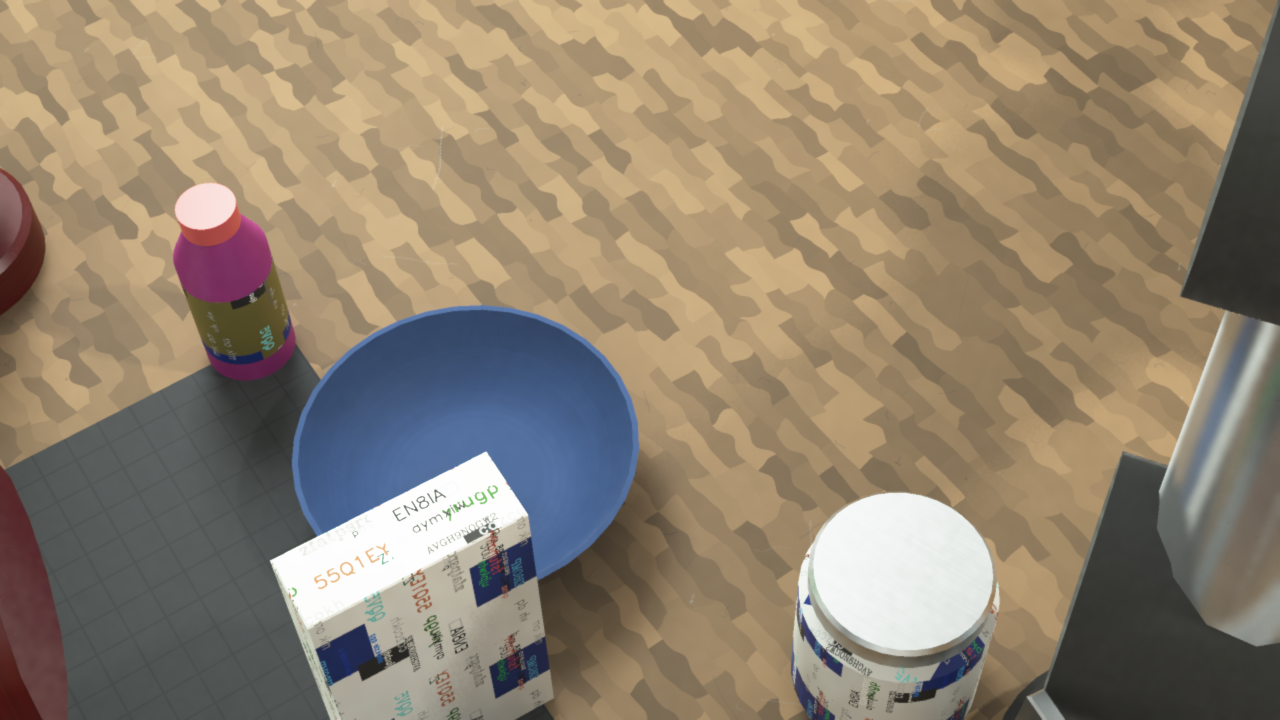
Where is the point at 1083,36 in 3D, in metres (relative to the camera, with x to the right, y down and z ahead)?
(0.273, -0.199, 1.131)

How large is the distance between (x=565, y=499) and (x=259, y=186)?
0.287 m

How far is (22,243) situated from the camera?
3.325 ft

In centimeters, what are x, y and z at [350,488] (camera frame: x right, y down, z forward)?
(-14.8, 6.6, 93.8)

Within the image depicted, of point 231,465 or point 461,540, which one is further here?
point 231,465

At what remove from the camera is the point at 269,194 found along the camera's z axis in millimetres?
1072

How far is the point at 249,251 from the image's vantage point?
36.60 inches

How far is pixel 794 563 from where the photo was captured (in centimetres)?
92.3

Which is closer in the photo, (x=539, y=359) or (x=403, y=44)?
(x=539, y=359)

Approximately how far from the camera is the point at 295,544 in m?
0.935

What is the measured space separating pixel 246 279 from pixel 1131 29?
566 mm

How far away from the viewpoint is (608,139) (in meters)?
1.091

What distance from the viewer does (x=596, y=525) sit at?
0.903 meters

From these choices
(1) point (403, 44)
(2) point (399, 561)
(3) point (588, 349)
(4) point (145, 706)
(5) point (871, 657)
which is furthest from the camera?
(1) point (403, 44)

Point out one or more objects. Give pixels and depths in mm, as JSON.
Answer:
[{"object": "box", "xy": [424, 605], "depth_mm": 749}, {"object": "jar", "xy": [893, 612], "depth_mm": 790}]

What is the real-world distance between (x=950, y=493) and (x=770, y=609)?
0.116 metres

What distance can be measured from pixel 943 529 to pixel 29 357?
0.513 m

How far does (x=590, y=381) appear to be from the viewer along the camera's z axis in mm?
955
